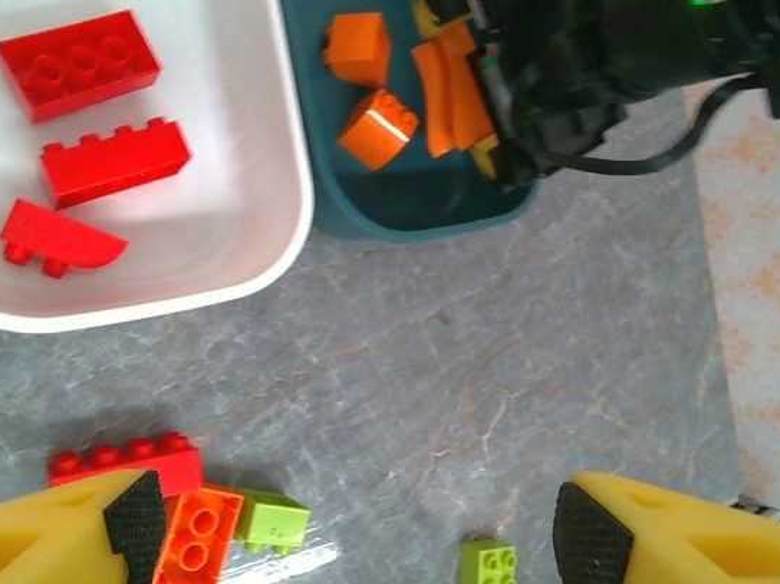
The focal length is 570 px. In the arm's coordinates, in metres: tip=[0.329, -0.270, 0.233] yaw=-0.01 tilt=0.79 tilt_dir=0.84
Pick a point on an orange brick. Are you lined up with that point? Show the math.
Orange brick: pixel (356, 53)
Where the gripper would land, going straight down: (116, 403)
Offset right in the image ≈ 0.121 m
Offset up in the image ≈ 0.200 m
Image right, in the arm's axes = (cos(yaw), sin(yaw)) = (cos(-0.01), sin(-0.01)) = (1.000, -0.010)
Image up, in the arm's axes = (-sin(yaw), cos(yaw)) = (0.010, 1.000)
Move = offset right × image right + offset up × image up = 0.121 × (1.000, -0.010) + 0.200 × (0.010, 1.000) = (0.123, 0.199) m
Target = tip + move = (0.329, -0.270) + (0.123, 0.199) = (0.452, -0.071) m
Length of the move = √(0.123² + 0.199²) = 0.234 m
Lined up (within 0.02 m)? 0.234 ≥ 0.02, so no
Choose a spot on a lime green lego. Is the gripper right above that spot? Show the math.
Lime green lego: pixel (489, 560)
Where the gripper would land, going straight down: (116, 403)
Offset right in the image ≈ 0.224 m
Offset up in the image ≈ -0.111 m
Image right, in the arm's axes = (cos(yaw), sin(yaw)) = (cos(-0.01), sin(-0.01)) = (1.000, -0.010)
Image up, in the arm's axes = (-sin(yaw), cos(yaw)) = (0.010, 1.000)
Move = offset right × image right + offset up × image up = 0.224 × (1.000, -0.010) + (-0.111) × (0.010, 1.000) = (0.223, -0.113) m
Target = tip + move = (0.329, -0.270) + (0.223, -0.113) = (0.552, -0.383) m
Length of the move = √(0.223² + (-0.113)²) = 0.250 m
Lined up (within 0.02 m)? 0.250 ≥ 0.02, so no
